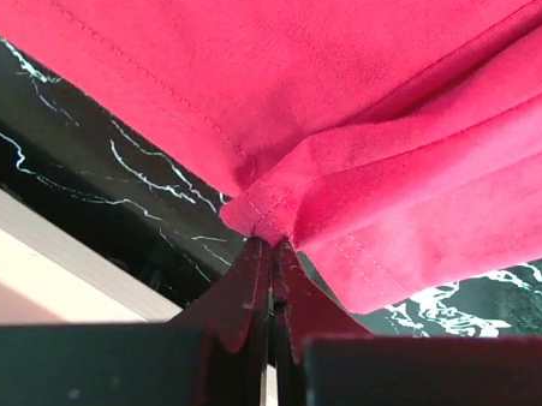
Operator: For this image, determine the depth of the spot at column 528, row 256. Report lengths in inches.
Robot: 5.7 inches
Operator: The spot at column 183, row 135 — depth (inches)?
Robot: 5.7 inches
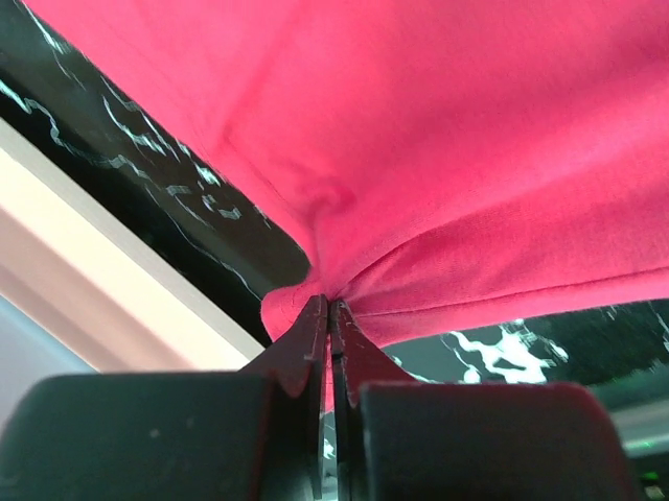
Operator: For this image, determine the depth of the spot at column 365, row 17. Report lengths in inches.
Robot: 5.6 inches
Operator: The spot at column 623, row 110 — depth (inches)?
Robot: 5.0 inches
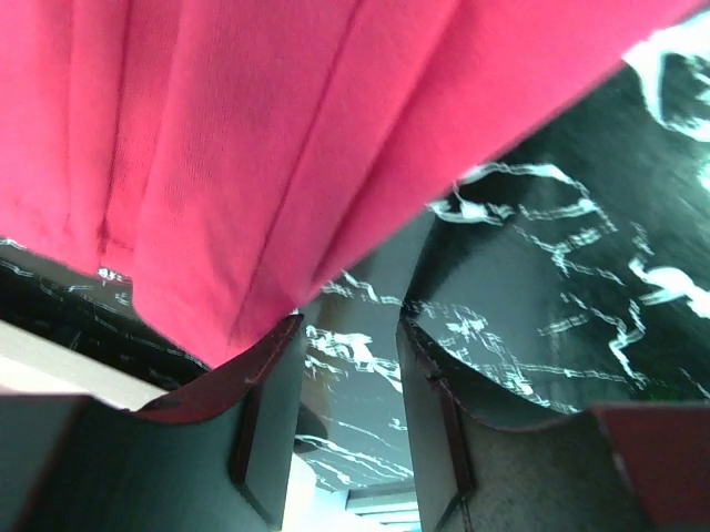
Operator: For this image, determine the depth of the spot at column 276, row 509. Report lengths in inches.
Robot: 3.8 inches
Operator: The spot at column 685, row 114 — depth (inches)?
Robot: 3.1 inches
